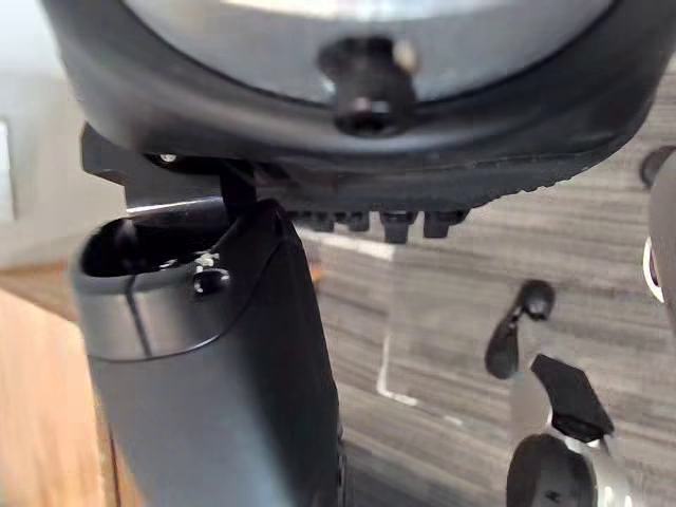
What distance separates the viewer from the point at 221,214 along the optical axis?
61mm

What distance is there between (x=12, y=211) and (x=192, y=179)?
0.765 meters

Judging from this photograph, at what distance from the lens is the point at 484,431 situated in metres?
0.686

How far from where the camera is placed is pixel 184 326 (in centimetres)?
4.8

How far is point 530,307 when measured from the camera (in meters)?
0.599

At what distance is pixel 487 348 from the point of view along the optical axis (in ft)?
2.121

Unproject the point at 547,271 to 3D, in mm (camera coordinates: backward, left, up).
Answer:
(-574, -365, -26)

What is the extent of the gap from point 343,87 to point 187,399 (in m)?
0.054

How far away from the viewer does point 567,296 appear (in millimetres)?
570

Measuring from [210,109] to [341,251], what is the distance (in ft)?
2.296

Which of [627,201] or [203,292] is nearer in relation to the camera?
[203,292]

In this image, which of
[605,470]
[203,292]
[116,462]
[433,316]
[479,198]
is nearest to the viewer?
[203,292]

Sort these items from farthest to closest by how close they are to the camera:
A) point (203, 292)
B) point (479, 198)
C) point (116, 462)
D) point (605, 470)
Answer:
1. point (116, 462)
2. point (605, 470)
3. point (479, 198)
4. point (203, 292)

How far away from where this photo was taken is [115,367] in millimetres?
50

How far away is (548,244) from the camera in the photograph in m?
0.563

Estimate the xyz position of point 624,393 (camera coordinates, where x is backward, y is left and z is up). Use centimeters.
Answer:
(-56.6, -50.4, -24.4)

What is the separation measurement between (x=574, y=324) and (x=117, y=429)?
2.292 ft

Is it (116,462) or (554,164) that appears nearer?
(554,164)

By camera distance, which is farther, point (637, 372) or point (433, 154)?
point (637, 372)

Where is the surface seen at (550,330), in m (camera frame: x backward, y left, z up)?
(-0.594, -0.384, -0.135)

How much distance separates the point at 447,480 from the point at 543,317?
469 millimetres

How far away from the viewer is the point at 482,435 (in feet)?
2.266

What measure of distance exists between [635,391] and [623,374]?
0.037 metres
